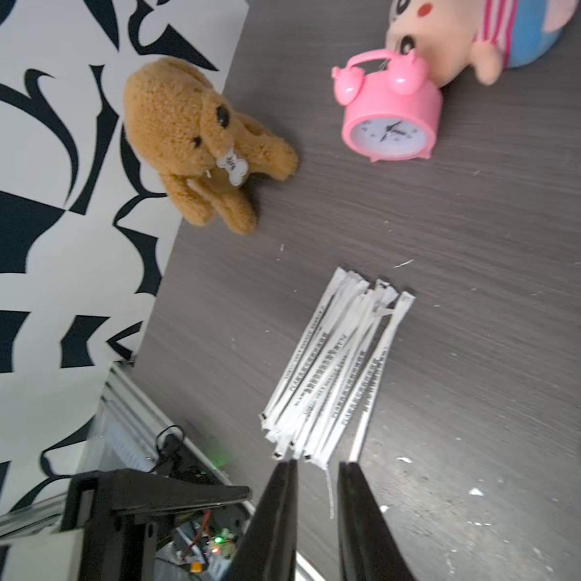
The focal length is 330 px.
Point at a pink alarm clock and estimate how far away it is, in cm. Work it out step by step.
Position in the image: (390, 100)
Opposite edges: (344, 113), (442, 97)
Apparent span = √((442 − 344)² + (113 − 97)²) = 99 px
Physical span ≈ 9.7 cm
Distance = focal length × physical span ÷ apparent span = 330 × 9.7 ÷ 99 = 32.3 cm
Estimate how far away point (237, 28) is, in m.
0.62
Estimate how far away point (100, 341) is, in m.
0.64
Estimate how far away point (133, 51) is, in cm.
50.9
